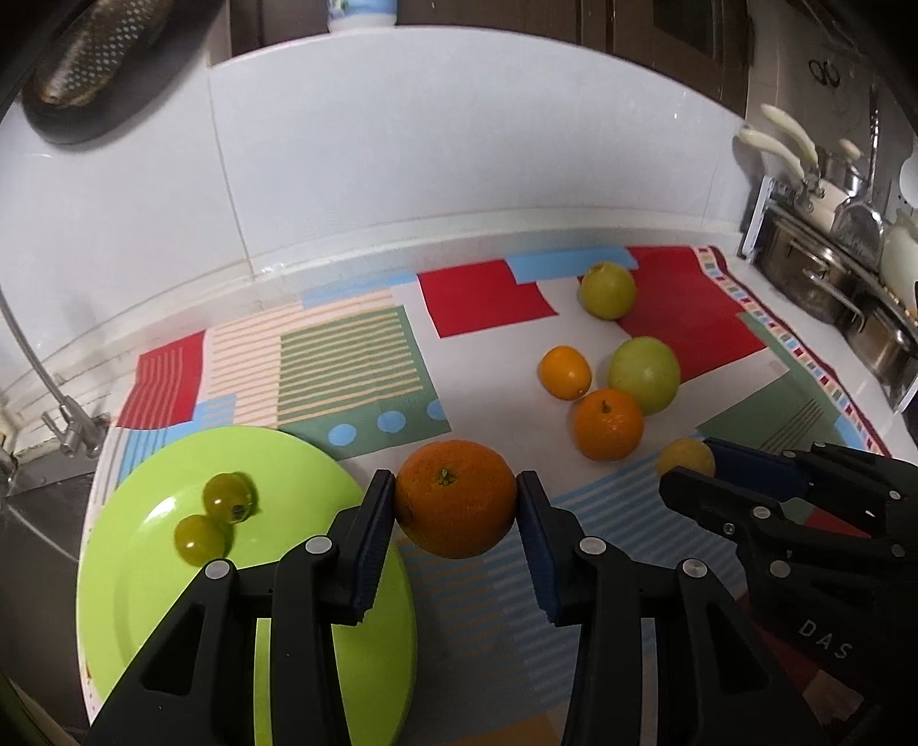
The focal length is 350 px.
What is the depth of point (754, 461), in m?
0.11
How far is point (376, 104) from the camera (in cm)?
20.8
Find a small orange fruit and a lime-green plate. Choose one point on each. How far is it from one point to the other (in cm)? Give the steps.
Small orange fruit: at (454, 506), depth ≈ 10.0 cm
Lime-green plate: at (371, 661), depth ≈ 10.7 cm
Gap in the image plane ≈ 8.1 cm
Depth gap = 10.7 − 10.0 = 0.7 cm
Total distance = √(gap in the image plane² + depth gap²) = √(8.1² + 0.7²) = 8.1 cm
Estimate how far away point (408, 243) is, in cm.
29.9
